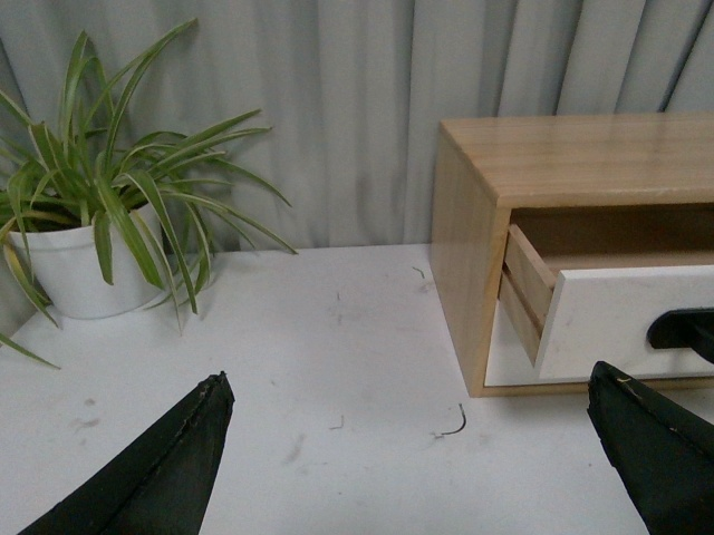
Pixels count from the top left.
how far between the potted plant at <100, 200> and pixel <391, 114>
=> 0.363m
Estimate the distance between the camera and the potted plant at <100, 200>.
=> 0.480m
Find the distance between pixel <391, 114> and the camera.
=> 0.584m
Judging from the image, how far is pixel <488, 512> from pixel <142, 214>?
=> 0.460m
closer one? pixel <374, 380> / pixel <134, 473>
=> pixel <134, 473>
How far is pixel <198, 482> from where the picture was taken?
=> 0.084m
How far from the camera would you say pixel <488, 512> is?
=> 0.332m
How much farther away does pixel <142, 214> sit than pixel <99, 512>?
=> 0.447m
